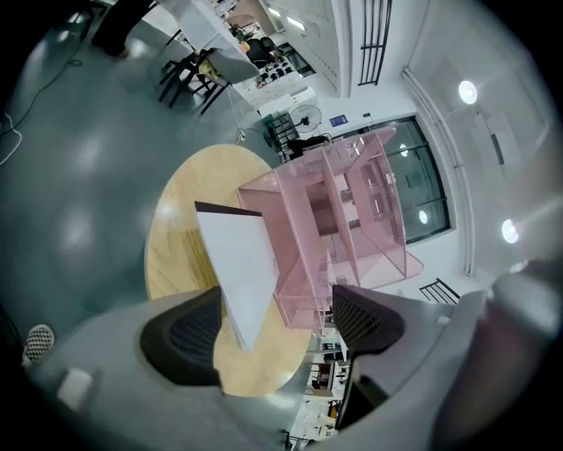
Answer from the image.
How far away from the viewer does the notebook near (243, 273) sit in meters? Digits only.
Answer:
0.108
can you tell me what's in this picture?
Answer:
a gripper is reaching toward a round wooden table with a flat white object and a see-through pink divided container on it, in a big room with a grey floor.
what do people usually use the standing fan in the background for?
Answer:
it's used to blow air around and keep people cool.
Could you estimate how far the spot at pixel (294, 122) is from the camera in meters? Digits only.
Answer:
2.798
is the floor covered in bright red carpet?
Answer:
no, it isn't
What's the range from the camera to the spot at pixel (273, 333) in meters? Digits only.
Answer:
0.205
